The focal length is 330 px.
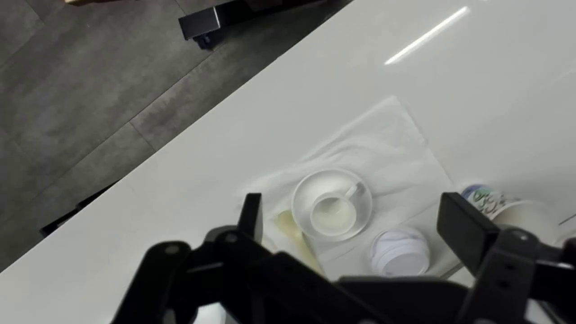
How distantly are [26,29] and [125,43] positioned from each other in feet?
1.452

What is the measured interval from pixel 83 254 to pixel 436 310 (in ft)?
2.018

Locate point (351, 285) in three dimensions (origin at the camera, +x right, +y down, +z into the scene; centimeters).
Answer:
(1.7, 3.4, 9.3)

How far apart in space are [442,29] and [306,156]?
24.7 cm

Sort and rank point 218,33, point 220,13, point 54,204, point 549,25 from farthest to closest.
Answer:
point 54,204
point 218,33
point 220,13
point 549,25

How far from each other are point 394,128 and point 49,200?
5.975ft

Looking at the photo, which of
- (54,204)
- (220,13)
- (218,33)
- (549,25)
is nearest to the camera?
(549,25)

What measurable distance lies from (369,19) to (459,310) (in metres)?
0.424

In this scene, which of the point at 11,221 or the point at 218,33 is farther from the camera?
the point at 11,221

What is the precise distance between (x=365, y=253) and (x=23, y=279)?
586mm

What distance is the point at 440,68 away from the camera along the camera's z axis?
44.5 centimetres

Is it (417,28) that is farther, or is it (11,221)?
(11,221)

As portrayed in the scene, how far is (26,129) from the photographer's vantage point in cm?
157.0

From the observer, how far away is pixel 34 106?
153.8cm

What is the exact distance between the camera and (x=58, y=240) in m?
0.551

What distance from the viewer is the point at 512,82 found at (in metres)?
0.445

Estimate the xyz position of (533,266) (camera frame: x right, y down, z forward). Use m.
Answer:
(0.068, 0.028, 0.093)

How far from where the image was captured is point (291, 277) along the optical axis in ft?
0.291

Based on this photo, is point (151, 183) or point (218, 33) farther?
point (218, 33)

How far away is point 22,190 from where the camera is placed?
1653 millimetres

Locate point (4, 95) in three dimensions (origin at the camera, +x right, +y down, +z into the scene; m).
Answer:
(-1.320, -0.321, 1.530)

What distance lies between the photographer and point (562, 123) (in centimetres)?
45.6

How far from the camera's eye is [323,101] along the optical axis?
46.5cm
